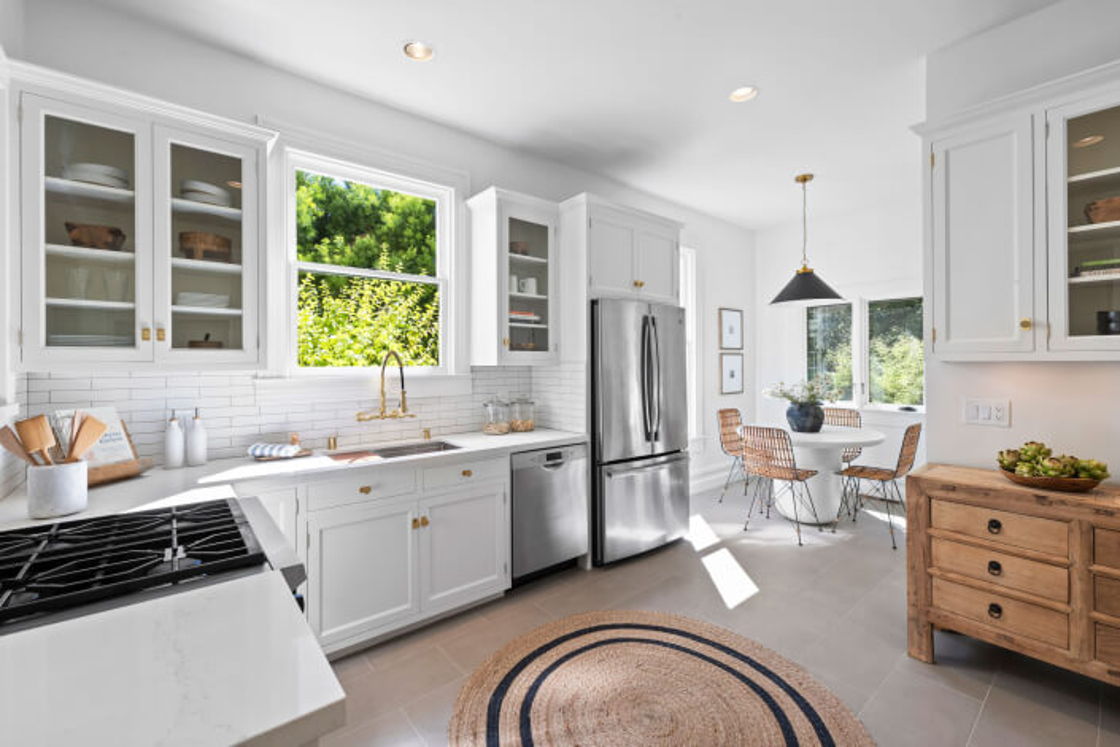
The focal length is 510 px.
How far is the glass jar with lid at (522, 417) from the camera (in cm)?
362.7
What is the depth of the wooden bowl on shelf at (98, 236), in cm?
202.7
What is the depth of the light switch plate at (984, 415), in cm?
247.3
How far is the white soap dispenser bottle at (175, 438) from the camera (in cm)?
234.8
